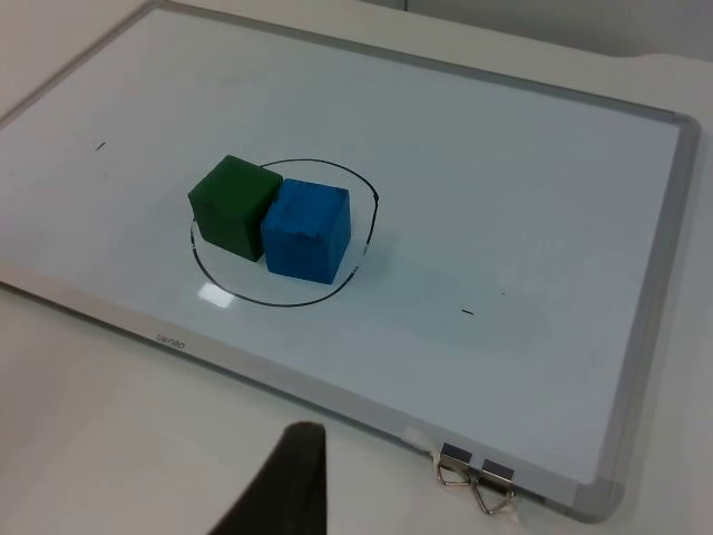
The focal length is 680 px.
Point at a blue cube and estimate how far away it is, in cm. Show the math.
Pixel: (309, 231)
Endpoints: (296, 278), (315, 182)
Size in the image = sqrt((315 - 296)^2 + (278 - 182)^2) = 98 px
Real size: about 6.9 cm
Distance = focal length * real size / size in the image = 680 * 6.9 / 98 = 47.9 cm
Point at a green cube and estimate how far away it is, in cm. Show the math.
Pixel: (232, 205)
Endpoints: (217, 245), (249, 163)
Size in the image = sqrt((249 - 217)^2 + (245 - 163)^2) = 88 px
Real size: about 6.5 cm
Distance = focal length * real size / size in the image = 680 * 6.5 / 88 = 50.2 cm
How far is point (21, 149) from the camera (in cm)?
59.7
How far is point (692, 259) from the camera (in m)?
0.498
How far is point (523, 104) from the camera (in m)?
0.618
